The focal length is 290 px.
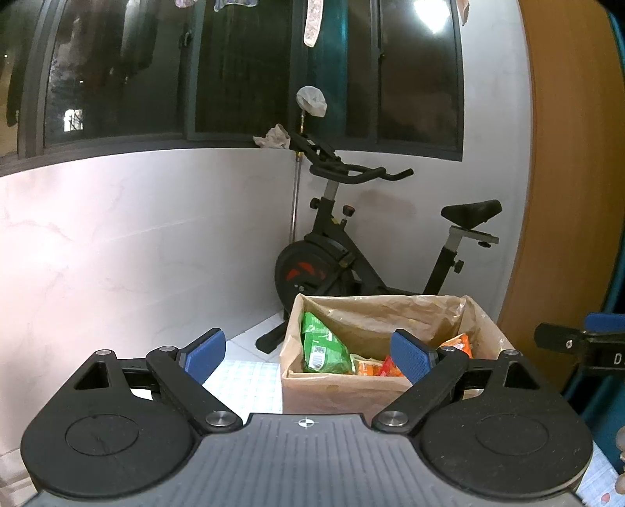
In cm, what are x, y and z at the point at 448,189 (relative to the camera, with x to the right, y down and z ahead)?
(67.3, -33.9, 125.4)

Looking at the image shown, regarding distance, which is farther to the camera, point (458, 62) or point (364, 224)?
point (364, 224)

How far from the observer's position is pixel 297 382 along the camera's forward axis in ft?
0.906

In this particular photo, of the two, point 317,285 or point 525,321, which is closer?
point 525,321

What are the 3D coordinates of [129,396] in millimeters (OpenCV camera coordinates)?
(-48, 36, 60)

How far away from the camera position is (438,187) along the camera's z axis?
127.9 cm

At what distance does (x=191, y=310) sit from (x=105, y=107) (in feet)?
3.329

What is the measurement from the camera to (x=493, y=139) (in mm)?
1063

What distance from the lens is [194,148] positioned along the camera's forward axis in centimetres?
120.3

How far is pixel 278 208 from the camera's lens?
1.654 meters

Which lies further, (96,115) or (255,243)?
(255,243)

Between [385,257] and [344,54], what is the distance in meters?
1.344

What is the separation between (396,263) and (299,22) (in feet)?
5.767

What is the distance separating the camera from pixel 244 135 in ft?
4.814

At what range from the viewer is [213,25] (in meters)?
1.144

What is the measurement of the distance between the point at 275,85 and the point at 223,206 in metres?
0.916

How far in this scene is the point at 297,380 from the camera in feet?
0.912

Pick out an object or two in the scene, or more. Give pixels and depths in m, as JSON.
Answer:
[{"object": "exercise bike", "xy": [352, 250], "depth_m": 1.340}, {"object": "checked table", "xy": [242, 386], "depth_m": 0.563}]
